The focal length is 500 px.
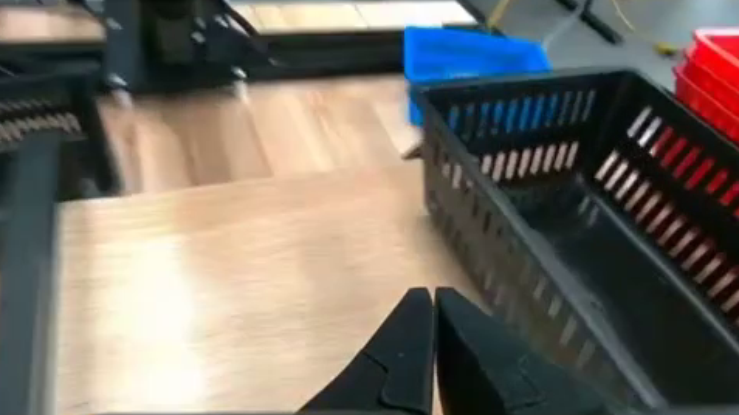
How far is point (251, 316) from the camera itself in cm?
16.1

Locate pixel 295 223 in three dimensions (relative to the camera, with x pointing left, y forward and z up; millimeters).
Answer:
(28, 192, -6)

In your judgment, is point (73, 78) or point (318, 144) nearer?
point (73, 78)

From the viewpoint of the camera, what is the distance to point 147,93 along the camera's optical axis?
0.473 m

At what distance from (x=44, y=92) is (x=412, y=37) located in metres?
0.329

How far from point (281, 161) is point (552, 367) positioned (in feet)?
1.266

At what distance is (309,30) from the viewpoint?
1.875 feet

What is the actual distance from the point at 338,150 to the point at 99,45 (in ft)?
0.820

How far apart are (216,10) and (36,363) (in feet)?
1.384

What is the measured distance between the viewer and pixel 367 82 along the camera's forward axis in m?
0.544

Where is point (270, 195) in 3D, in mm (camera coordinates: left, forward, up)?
(38, 200, 4)

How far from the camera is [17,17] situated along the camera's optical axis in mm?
526

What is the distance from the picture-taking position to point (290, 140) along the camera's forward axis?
459 mm

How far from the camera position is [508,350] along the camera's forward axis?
74mm

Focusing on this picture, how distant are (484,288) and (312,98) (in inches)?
14.44

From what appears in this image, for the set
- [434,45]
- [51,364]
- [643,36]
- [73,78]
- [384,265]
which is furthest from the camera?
[643,36]

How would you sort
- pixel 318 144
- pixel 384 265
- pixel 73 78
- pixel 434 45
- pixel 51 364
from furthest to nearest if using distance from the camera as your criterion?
pixel 434 45 > pixel 318 144 > pixel 73 78 > pixel 384 265 > pixel 51 364

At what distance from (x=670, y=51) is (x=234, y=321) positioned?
2.821 meters

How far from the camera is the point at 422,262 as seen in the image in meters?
0.186

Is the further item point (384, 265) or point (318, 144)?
point (318, 144)

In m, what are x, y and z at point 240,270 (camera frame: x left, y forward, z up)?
(0.043, 0.174, -0.021)

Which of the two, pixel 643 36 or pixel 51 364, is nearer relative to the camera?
pixel 51 364

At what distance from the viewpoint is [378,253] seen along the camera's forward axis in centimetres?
18.6
